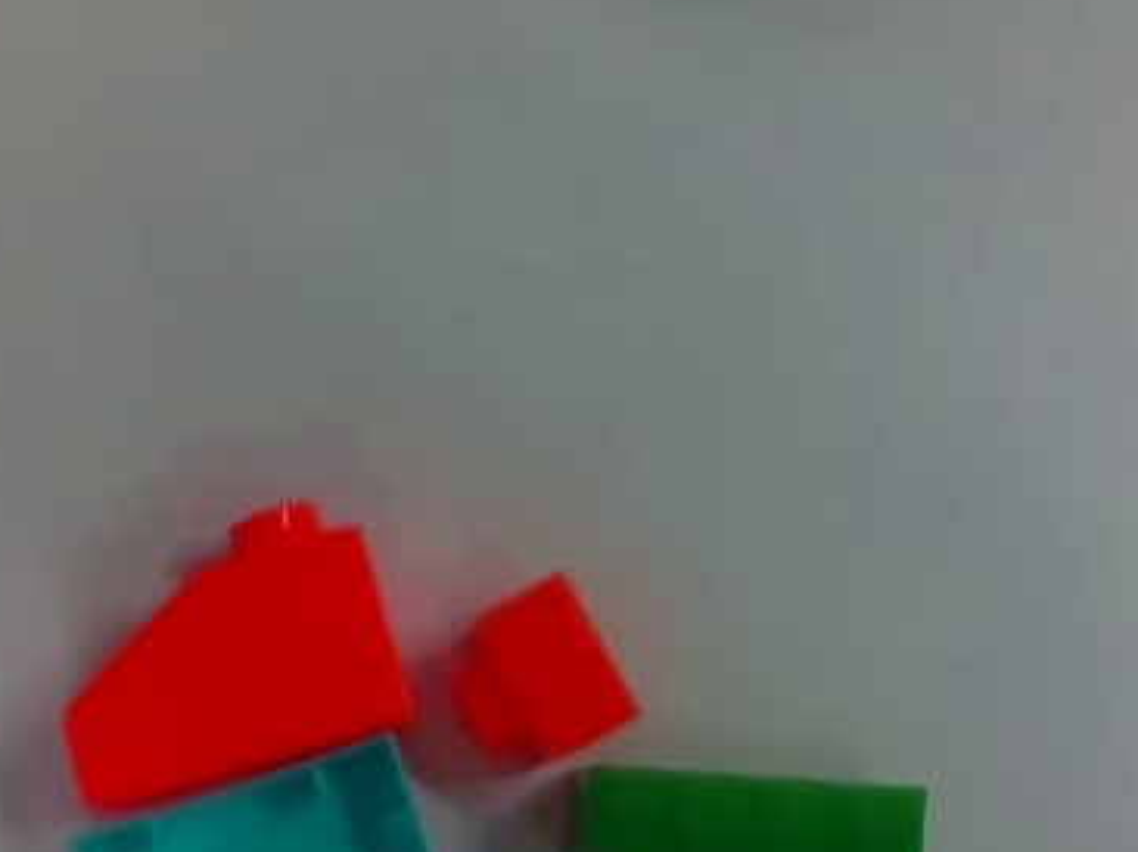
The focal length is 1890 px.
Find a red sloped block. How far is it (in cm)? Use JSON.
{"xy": [268, 666], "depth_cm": 17.7}
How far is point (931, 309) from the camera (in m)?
0.198
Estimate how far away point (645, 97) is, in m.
0.199
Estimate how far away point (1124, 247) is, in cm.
20.1
